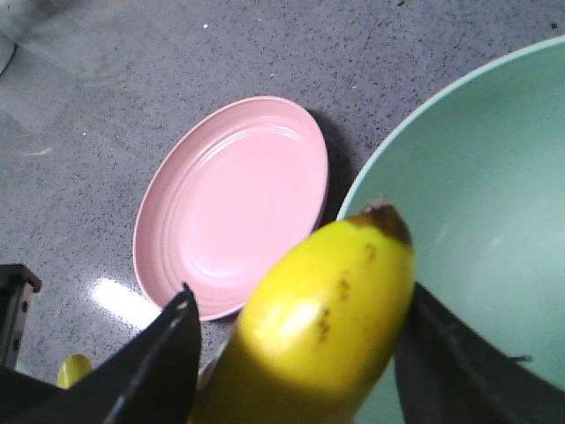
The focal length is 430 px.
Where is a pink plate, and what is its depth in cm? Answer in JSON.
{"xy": [236, 194], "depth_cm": 37.8}
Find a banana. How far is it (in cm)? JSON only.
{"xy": [319, 326], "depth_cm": 8.6}
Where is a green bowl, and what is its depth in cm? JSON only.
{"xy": [471, 167], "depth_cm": 21.9}
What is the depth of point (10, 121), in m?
0.804
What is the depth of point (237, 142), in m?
0.401
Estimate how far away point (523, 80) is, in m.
0.190
